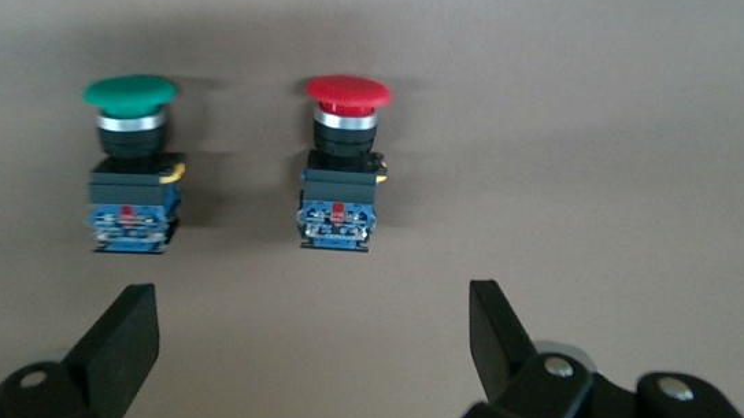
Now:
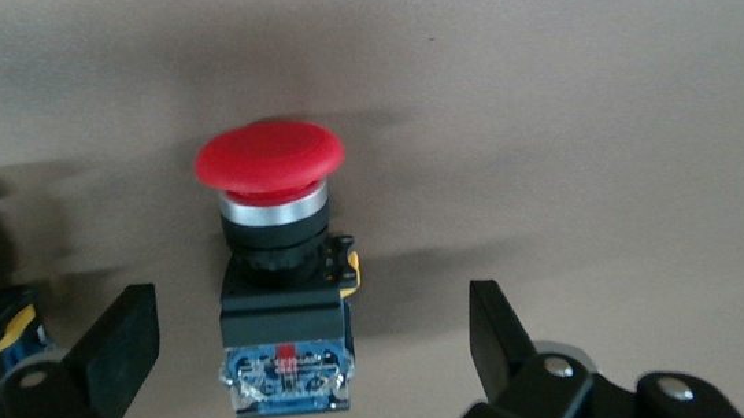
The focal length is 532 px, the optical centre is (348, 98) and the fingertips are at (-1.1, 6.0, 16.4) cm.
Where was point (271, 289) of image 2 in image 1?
[336, 168]
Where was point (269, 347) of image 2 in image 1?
[329, 203]
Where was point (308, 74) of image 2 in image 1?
[374, 51]
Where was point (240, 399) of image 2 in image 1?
[304, 235]
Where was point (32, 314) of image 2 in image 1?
[182, 169]
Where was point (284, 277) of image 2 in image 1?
[345, 162]
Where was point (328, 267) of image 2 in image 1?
[368, 165]
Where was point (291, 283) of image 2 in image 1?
[348, 166]
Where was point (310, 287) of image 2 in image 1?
[359, 171]
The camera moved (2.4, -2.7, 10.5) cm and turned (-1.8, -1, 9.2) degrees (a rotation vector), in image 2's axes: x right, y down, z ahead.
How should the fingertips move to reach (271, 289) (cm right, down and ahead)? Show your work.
Match in image 1: (336, 168)
Lens distortion: small
With the camera's turn undone = (336, 168) rotated by (1.8, 1, -9.2) degrees = (355, 151)
Disparity in y = 151 - 289 = -138 px
Pixels from centre = 151 - 98 = 53 px
Depth = (focal length · move down - pixels from centre · move ahead) / disparity = (532 · (-2.7) - 53 · 10.5) / (-138) = (-1436.4 - 556.5) / (-138) = -1992.9 / (-138) = 14.4 cm
Right of the camera = (x - centre x) · depth / focal length = (271 - 348) · 14.4 / 532 = -2.1 cm
Down from the camera = (y - centre y) · depth / focal length = (289 - 98) · 14.4 / 532 = 5.2 cm
From the fingertips = (right, down, depth) - fingertips = (-2.1, 5.2, 14.4) - (-1.1, 6.0, 16.4) = (-1.0, -0.8, -2.0) cm
Is that point where the fingertips would close? yes
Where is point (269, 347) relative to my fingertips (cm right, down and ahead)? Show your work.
Match in image 1: (329, 203)
Lens distortion: small
With the camera's turn undone = (329, 203) rotated by (1.8, 1, -9.2) degrees = (354, 187)
Disparity in y = 187 - 347 = -160 px
Pixels from centre = 187 - 98 = 89 px
Depth = (focal length · move down - pixels from centre · move ahead) / disparity = (532 · (-2.7) - 89 · 10.5) / (-160) = (-1436.4 - 934.5) / (-160) = -2370.9 / (-160) = 14.8 cm
Right of the camera = (x - centre x) · depth / focal length = (269 - 348) · 14.8 / 532 = -2.2 cm
Down from the camera = (y - centre y) · depth / focal length = (347 - 98) · 14.8 / 532 = 6.9 cm
From the fingertips = (right, down, depth) - fingertips = (-2.2, 6.9, 14.8) - (-1.1, 6.0, 16.4) = (-1.1, 0.9, -1.6) cm
Is that point where the fingertips would close? yes
